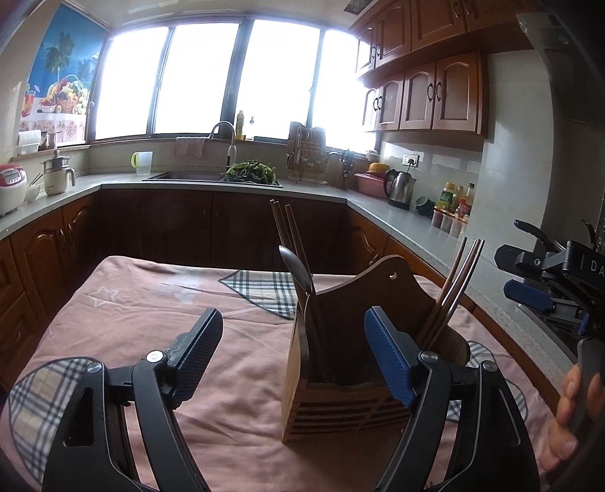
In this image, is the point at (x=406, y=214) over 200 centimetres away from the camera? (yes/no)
no

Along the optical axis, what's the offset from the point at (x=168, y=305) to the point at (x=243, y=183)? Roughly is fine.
Around 86 centimetres deeper.

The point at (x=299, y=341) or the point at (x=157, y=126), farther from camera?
The point at (x=157, y=126) is deeper.

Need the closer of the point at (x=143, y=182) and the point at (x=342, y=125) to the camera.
The point at (x=143, y=182) is in front.

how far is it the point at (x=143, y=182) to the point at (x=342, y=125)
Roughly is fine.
The distance is about 158 centimetres.

